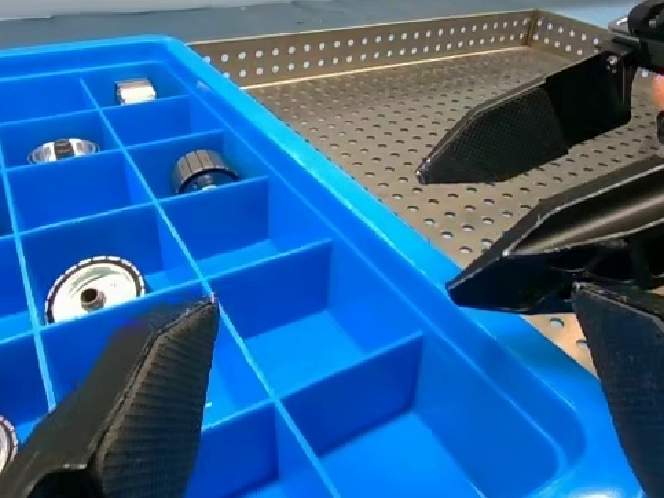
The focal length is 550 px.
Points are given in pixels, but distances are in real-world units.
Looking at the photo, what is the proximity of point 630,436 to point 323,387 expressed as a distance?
0.083 metres

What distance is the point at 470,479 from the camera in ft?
0.531

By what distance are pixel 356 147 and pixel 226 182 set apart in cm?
12.6

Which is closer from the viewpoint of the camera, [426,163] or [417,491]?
[417,491]

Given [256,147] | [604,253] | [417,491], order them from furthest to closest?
[256,147], [417,491], [604,253]

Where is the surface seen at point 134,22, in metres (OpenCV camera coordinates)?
(-0.198, -0.227, 0.539)

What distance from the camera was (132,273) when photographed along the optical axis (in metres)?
0.189

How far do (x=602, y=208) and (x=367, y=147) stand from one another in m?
0.254

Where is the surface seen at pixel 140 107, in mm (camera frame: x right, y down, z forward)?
(-99, -73, 282)

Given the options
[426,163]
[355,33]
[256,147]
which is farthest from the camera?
[355,33]

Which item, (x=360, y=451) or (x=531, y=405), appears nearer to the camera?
(x=531, y=405)

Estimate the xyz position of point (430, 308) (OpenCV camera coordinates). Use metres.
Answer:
(0.029, 0.018, 0.159)

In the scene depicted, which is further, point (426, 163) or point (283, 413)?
point (426, 163)

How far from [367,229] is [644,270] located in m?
0.088

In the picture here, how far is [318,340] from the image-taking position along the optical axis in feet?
0.674

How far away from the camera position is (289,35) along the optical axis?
445 millimetres

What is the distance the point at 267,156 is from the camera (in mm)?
233

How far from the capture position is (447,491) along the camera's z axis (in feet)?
0.523

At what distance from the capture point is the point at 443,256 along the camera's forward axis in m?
0.165

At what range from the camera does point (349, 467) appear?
0.538ft

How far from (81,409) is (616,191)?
0.100m

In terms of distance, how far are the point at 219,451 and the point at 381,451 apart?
0.173 ft

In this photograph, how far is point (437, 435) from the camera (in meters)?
0.172
